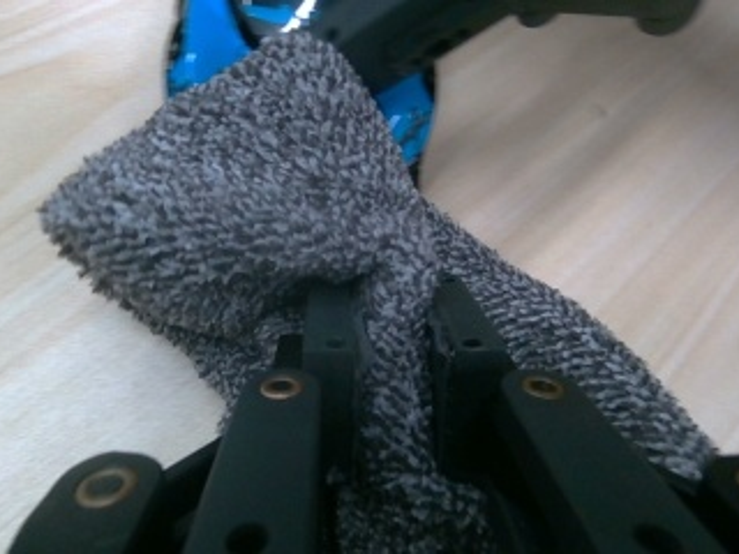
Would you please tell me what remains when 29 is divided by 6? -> The remainder is 5.
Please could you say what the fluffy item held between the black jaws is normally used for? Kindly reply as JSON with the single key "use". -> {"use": "wiping and cleaning surfaces"}
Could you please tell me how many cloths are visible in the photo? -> There is one cloth.
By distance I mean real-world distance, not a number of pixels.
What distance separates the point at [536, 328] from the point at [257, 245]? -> approx. 1.9 inches
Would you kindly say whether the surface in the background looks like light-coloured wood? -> Yes, it does.
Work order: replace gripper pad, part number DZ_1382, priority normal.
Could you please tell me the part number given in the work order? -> DZ_1382
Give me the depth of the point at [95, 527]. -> approx. 1.9 inches
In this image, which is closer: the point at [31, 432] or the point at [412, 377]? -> the point at [412, 377]
